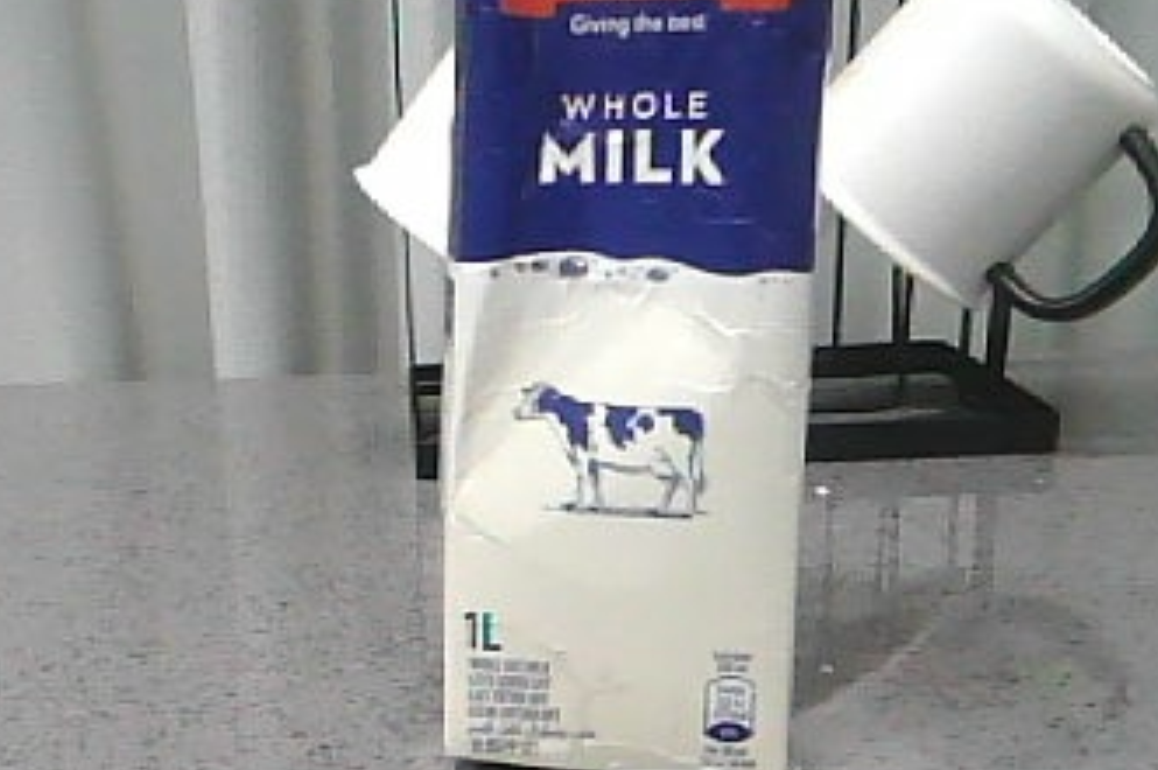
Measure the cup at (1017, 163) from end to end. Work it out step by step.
Actual size ≈ 11.4 cm
Edge pixels: (877, 38), (1143, 275)
Size in the image = sqrt((1143 - 877)^2 + (275 - 38)^2) = 356 px
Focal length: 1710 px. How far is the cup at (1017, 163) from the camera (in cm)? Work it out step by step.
Depth = focal length * actual size / size in the image = 1710 * 11.4 / 356 = 54.8 cm
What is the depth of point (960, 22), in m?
0.539
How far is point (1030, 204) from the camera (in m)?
0.557
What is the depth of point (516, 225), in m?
0.335
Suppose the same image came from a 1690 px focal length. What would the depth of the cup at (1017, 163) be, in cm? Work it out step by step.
Depth = focal length * actual size / size in the image = 1690 * 11.4 / 356 = 54.1 cm
